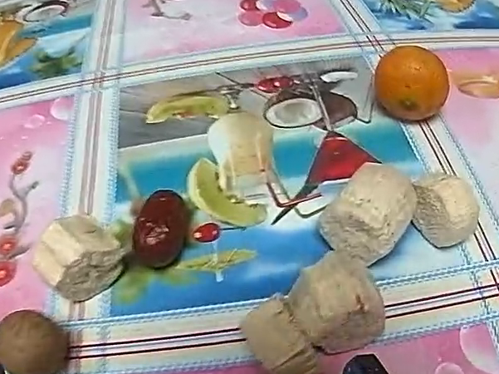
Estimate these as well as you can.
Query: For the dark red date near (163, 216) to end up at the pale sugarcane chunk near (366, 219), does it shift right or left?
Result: right
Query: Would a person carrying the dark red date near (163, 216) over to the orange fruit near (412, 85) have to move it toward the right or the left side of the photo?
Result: right
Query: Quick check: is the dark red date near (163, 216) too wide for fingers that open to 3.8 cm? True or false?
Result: false
